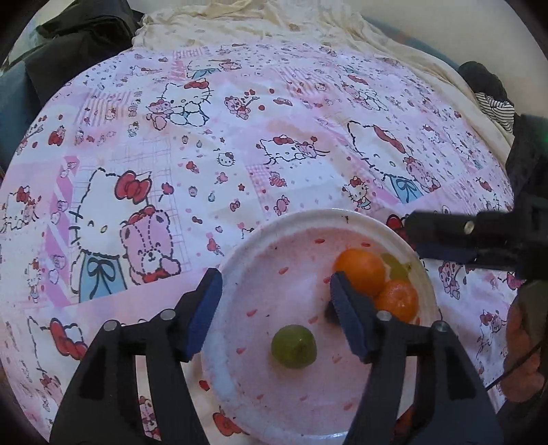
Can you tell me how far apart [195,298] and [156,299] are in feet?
0.20

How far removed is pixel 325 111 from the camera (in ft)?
0.89

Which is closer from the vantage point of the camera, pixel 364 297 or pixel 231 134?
pixel 364 297

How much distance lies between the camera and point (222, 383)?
0.10m

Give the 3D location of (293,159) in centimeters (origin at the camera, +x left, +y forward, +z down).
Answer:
(-1.9, 21.3, -6.3)

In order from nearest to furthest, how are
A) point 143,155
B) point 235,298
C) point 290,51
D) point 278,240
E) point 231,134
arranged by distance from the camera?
1. point 235,298
2. point 278,240
3. point 143,155
4. point 231,134
5. point 290,51

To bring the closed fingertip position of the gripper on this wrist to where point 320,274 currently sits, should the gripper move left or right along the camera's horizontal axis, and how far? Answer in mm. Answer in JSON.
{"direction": "right", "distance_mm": 38}

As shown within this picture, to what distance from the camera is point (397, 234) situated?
0.17m

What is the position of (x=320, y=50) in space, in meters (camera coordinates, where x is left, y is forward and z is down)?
(-0.138, 0.486, -0.525)

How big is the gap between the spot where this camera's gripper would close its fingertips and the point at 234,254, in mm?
31

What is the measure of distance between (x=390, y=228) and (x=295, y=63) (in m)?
0.37

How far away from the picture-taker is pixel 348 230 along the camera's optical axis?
176mm

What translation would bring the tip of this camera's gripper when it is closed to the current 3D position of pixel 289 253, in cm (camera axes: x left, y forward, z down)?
(-1.1, 3.4, -0.8)

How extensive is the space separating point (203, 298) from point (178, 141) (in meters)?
0.18

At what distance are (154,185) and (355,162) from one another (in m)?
0.20

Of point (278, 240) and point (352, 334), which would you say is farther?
point (278, 240)

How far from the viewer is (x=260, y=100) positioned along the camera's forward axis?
0.867 feet

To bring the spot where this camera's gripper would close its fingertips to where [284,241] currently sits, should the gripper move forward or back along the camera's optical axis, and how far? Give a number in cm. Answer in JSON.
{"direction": "forward", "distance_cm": 3.2}

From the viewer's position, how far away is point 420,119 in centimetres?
33.0

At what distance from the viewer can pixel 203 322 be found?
0.08m

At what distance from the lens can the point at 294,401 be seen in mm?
112

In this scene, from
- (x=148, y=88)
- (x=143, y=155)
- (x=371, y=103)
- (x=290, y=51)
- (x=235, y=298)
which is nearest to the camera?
(x=235, y=298)

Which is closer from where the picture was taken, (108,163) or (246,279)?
(246,279)

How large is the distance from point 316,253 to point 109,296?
17.1 cm

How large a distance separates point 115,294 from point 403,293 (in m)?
0.22

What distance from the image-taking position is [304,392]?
0.12 metres

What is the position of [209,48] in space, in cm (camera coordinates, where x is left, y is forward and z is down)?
(18.7, 42.7, -48.5)
